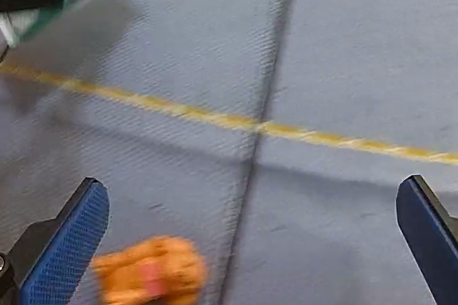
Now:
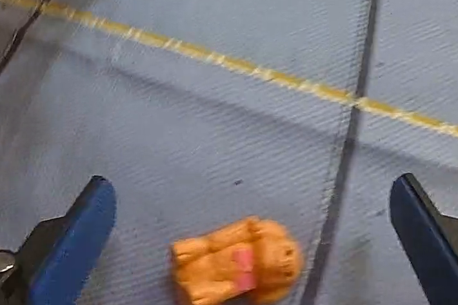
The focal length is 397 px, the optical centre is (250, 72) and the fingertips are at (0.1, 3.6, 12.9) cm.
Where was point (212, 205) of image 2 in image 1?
[133, 226]
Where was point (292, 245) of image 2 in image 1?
[197, 259]
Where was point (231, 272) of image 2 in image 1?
[142, 281]
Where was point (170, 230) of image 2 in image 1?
[102, 249]
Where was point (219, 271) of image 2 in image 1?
[132, 280]
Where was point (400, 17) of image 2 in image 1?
[309, 38]
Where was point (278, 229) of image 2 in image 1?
[184, 245]
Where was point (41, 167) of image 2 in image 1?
[5, 205]
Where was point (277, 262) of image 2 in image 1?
[175, 272]
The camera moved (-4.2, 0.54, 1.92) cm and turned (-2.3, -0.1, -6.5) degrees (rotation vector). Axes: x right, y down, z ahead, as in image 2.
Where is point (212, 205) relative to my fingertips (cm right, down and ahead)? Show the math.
In image 1: (133, 226)
Lens distortion: too large to triangulate
Depth by eye ≈ 13.8 cm
Right of the camera ≈ -1.4 cm
Down from the camera ≈ 4.9 cm
From the fingertips = (right, down, depth) − fingertips = (-1.4, 4.9, 13.8) − (0.1, 3.6, 12.9) = (-1.5, 1.3, 0.9) cm
Is that point where the fingertips would close? maybe
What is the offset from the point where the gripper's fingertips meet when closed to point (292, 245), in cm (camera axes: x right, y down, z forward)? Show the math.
In image 1: (197, 259)
Lens distortion: too large to triangulate
Depth by eye ≈ 11.8 cm
Right of the camera ≈ 1.3 cm
Down from the camera ≈ 5.6 cm
From the fingertips = (right, down, depth) − fingertips = (1.3, 5.6, 11.8) − (0.1, 3.6, 12.9) = (1.2, 2.0, -1.1) cm
Is that point where the fingertips would close? maybe
